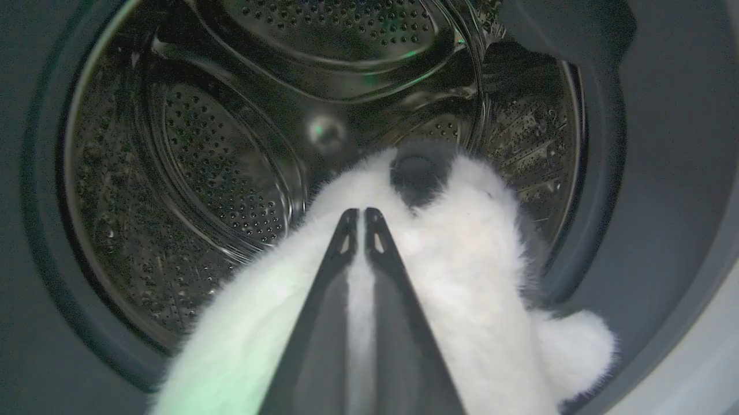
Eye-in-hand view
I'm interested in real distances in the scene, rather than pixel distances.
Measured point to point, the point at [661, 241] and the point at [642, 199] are 0.023 m apart.
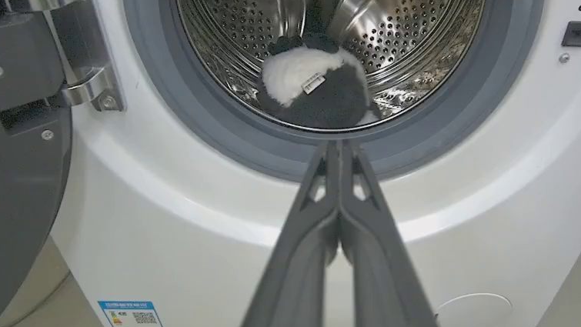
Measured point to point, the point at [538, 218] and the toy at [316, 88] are 0.293 m apart.
